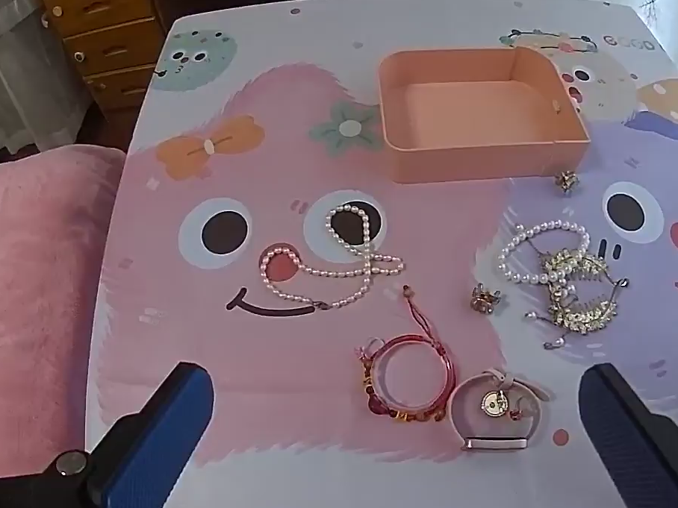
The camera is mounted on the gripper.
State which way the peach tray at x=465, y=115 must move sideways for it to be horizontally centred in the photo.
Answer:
left
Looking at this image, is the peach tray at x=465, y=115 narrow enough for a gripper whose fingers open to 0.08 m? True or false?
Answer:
false
